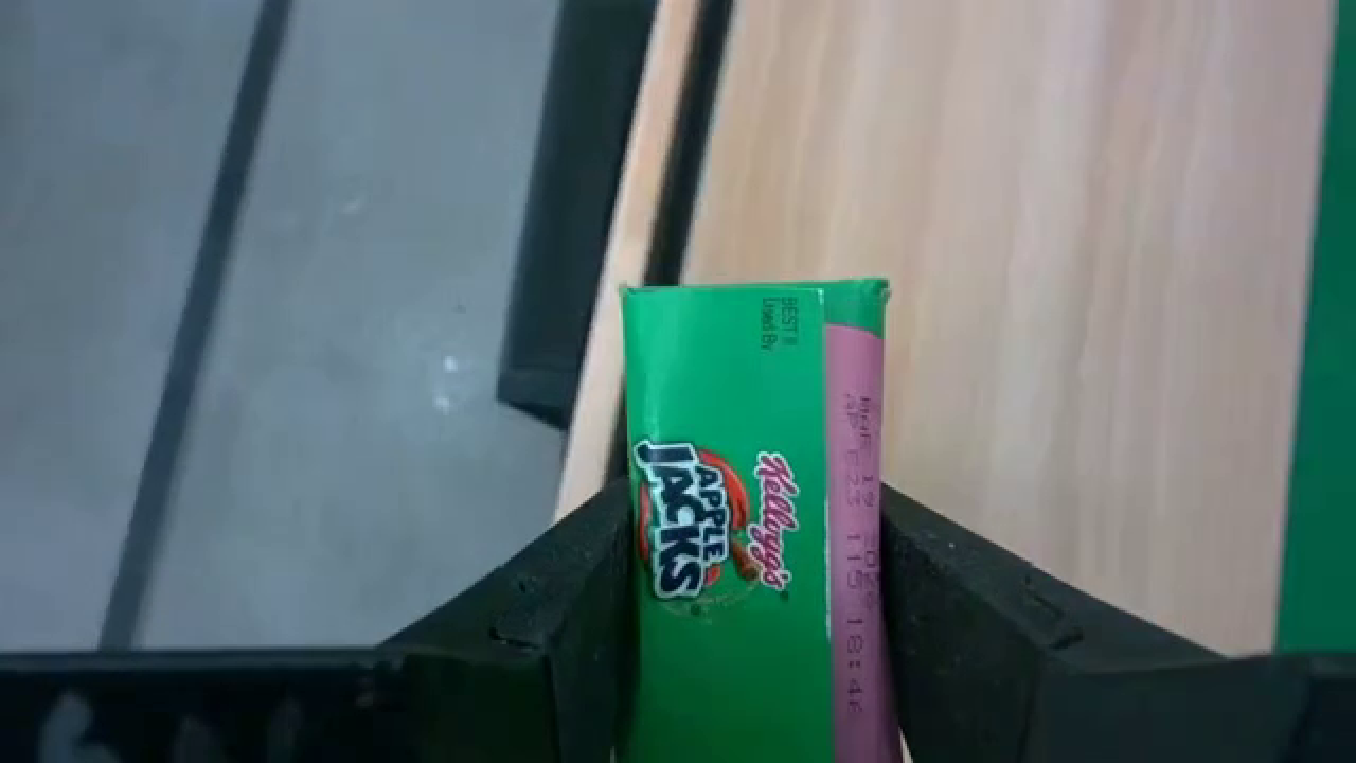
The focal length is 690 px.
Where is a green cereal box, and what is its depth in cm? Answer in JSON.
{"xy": [755, 359], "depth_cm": 8.5}
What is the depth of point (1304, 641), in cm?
22.7
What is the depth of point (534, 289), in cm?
67.0
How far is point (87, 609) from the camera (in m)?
1.23
